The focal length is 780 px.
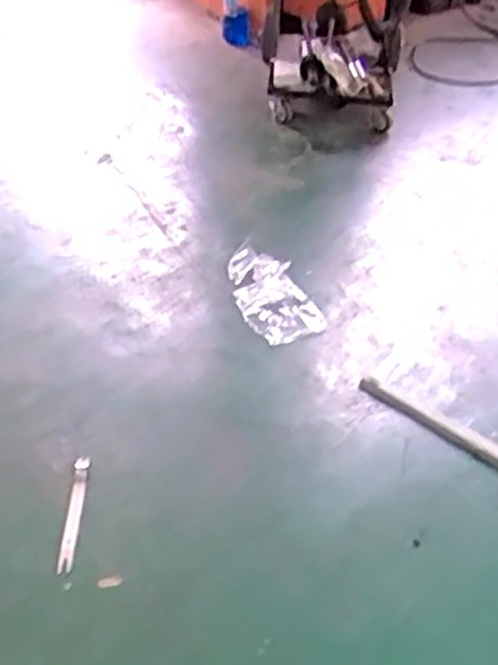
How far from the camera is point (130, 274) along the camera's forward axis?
6.240 feet

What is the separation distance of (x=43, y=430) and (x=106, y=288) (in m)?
0.435

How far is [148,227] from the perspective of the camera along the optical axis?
201.1cm

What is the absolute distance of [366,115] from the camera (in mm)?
2280

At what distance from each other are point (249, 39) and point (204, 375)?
1.364m

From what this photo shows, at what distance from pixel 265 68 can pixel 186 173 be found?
0.503 meters

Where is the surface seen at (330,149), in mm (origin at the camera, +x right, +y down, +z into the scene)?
(248, -556, 2336)

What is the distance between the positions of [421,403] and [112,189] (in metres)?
1.027

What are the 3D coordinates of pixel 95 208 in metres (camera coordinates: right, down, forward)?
(-0.406, -0.329, 2.058)

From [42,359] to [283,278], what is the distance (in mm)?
587

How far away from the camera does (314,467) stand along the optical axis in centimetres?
157.4

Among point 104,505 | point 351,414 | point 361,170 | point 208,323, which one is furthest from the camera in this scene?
point 361,170

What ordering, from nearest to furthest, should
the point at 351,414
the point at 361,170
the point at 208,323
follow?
the point at 351,414 < the point at 208,323 < the point at 361,170

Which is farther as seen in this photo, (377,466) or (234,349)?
(234,349)

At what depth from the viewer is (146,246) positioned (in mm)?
1965

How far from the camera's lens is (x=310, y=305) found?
1799mm

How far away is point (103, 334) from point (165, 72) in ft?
3.841

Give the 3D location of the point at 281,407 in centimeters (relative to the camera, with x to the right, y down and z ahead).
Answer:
(6.9, 15.6, 163.3)

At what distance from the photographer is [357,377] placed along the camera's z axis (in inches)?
65.31

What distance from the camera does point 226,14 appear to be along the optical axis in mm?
2603

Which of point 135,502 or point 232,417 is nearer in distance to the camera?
point 135,502

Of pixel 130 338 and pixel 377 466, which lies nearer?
pixel 377 466

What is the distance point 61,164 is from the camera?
216.2 centimetres
